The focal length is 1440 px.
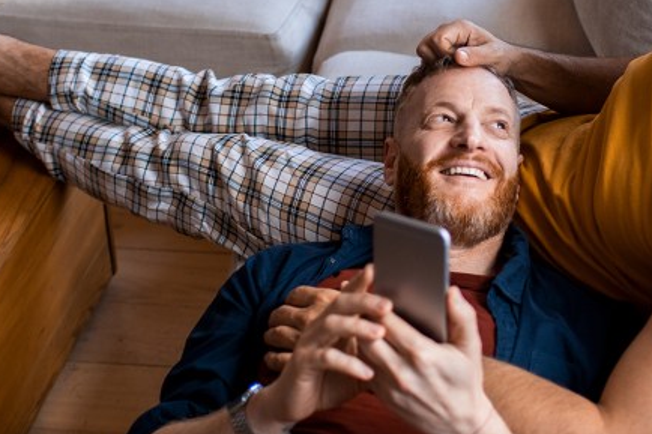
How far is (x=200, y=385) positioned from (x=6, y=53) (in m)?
0.87

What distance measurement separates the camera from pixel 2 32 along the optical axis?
2655 millimetres

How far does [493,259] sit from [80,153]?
75cm

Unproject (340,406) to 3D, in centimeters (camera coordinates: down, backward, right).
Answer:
(19, -147, 1)

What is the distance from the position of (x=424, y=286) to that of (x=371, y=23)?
1335 millimetres

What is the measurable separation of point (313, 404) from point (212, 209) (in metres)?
0.75

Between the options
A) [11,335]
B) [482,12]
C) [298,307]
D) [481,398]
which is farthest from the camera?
[482,12]

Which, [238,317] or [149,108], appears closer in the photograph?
[238,317]

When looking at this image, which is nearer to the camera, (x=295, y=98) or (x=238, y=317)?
(x=238, y=317)

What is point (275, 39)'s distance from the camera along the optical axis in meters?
2.56

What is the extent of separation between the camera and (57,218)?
225 cm

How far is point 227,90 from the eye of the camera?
219 centimetres

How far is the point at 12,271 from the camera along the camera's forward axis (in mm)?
2068

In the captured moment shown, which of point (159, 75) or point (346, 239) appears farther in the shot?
point (159, 75)

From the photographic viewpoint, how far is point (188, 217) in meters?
2.12

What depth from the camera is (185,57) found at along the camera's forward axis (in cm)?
260

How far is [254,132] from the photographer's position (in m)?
2.16

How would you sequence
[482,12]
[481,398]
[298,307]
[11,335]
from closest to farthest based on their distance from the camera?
1. [481,398]
2. [298,307]
3. [11,335]
4. [482,12]

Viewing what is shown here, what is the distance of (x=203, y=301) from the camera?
2491 millimetres

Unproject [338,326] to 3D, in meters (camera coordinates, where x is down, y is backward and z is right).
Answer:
(0.10, -1.31, 0.01)

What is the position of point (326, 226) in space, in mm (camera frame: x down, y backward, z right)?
(12, -1929, 1)

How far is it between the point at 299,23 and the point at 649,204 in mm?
1164

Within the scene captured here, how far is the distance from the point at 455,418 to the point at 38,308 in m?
1.05
